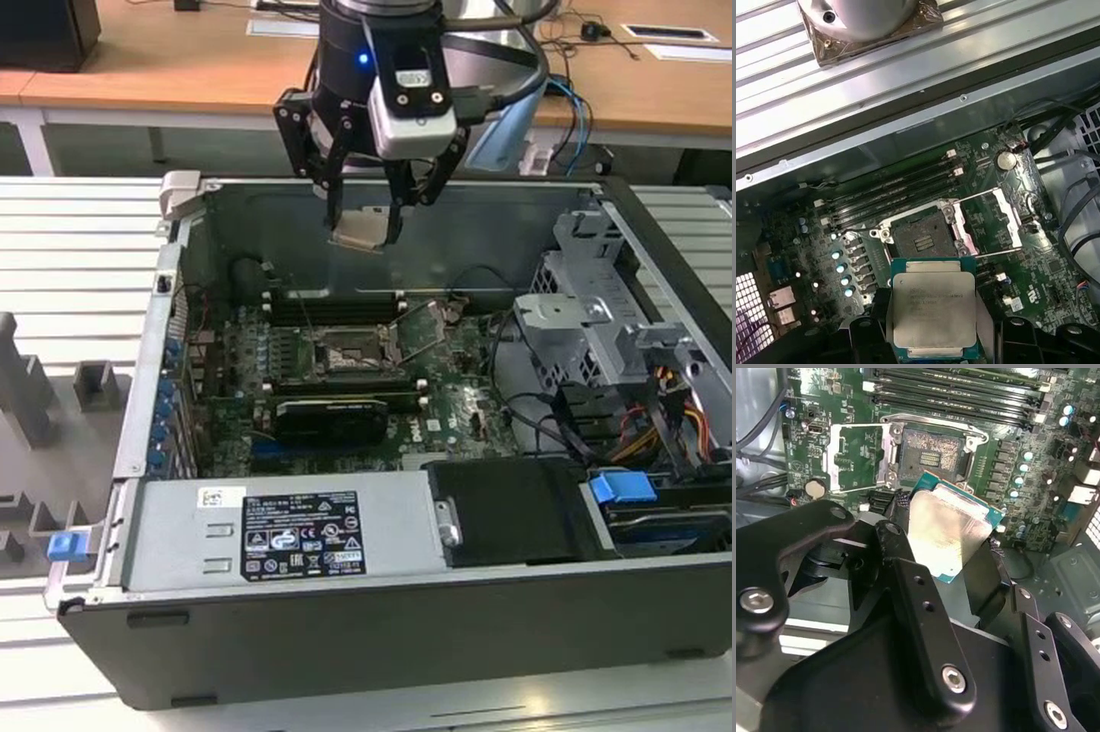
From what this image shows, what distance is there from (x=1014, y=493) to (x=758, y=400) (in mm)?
265

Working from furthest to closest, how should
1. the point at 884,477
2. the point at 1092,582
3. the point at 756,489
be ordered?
the point at 756,489, the point at 884,477, the point at 1092,582

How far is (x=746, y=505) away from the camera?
342 millimetres

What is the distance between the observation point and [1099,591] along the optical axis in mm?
245

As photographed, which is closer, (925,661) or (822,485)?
(925,661)

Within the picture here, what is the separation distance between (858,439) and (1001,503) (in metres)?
0.161

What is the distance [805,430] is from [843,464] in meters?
0.046

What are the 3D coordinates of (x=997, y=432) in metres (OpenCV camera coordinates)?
(0.074, -0.110, 0.279)

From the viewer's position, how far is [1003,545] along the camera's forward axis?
35.3 cm

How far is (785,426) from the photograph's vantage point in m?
0.279

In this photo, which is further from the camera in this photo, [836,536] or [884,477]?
[884,477]

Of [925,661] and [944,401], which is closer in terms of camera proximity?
[925,661]

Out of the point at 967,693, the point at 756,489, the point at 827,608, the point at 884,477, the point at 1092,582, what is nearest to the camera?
the point at 967,693

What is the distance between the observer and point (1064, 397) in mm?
260

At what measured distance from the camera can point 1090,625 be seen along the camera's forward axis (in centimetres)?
23.5

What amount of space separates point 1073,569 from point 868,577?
236 millimetres

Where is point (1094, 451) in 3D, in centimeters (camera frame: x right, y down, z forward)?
(16.1, -9.1, 27.0)

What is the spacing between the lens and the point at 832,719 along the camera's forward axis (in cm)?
5.3

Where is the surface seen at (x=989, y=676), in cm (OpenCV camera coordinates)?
(1.8, 3.2, 7.6)

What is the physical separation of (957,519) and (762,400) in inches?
9.97

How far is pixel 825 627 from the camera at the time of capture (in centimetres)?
22.3

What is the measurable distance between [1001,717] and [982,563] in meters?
0.082

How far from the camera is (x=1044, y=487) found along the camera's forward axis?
0.309m
